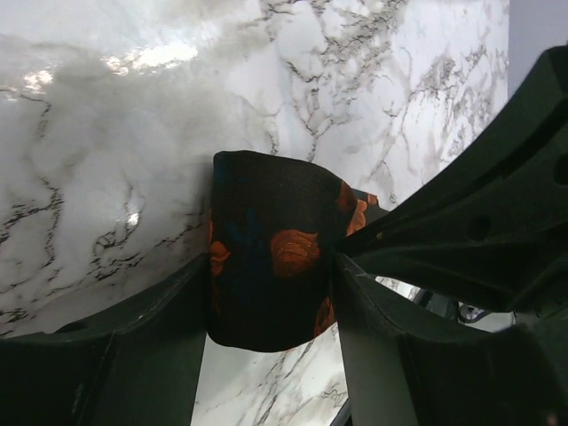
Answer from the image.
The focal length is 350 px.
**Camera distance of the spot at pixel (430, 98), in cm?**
34.0 centimetres

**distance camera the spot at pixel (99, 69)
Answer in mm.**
116 millimetres

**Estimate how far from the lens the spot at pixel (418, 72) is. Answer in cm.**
31.2 centimetres

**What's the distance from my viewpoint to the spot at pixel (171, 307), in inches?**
3.8 inches

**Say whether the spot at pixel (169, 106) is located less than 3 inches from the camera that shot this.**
no

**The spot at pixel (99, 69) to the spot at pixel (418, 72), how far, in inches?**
11.0 inches

